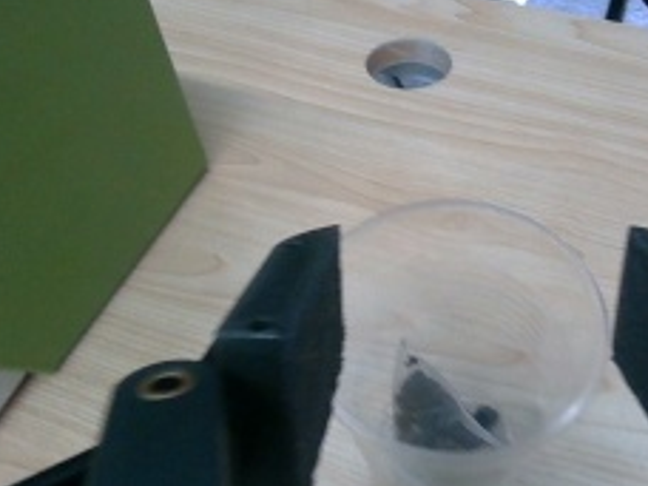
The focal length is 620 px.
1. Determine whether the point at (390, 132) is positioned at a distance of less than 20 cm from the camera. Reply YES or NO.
NO
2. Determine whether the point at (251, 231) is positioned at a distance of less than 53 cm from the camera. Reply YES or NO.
YES
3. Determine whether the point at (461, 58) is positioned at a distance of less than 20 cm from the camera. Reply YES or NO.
NO
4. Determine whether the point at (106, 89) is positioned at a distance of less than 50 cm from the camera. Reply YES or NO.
YES
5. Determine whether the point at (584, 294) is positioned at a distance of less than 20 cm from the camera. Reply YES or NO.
YES
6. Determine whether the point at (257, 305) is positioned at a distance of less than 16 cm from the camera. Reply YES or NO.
YES
